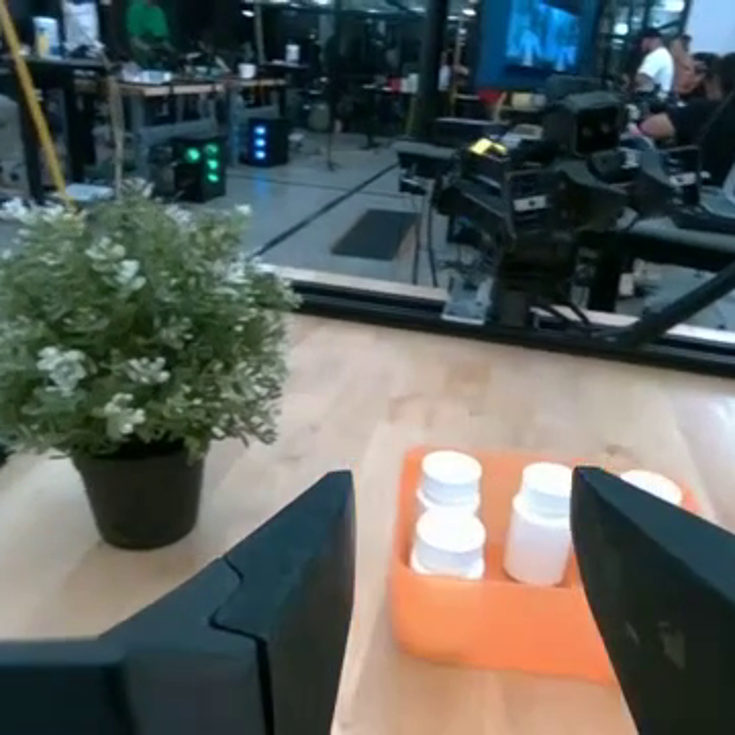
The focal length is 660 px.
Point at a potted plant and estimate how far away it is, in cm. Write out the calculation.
Pixel: (113, 366)
Opposite edges: (35, 449), (235, 210)
Apparent size = √((235 − 35)² + (449 − 210)²) = 312 px
Physical size ≈ 16.6 cm
Depth = focal length × physical size ÷ apparent size = 660 × 16.6 ÷ 312 = 35.1 cm
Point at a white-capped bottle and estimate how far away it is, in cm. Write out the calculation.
Pixel: (448, 468)
Opposite edges: (421, 483), (480, 483)
Apparent size = 480 − 421 = 59 px
Physical size ≈ 3.7 cm
Depth = focal length × physical size ÷ apparent size = 660 × 3.7 ÷ 59 = 41.4 cm
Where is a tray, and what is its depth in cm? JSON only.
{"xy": [495, 623], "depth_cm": 33.6}
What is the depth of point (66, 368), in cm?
31.1
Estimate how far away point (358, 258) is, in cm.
402.4
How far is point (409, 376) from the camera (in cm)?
68.4
